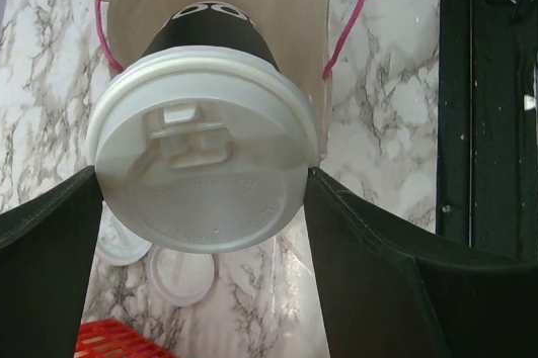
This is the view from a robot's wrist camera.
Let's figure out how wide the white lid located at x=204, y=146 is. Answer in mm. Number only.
82
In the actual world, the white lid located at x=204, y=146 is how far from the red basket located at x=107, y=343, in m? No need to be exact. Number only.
0.42
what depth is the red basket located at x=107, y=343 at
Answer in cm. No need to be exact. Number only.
45
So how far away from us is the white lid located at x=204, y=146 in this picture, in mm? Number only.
133
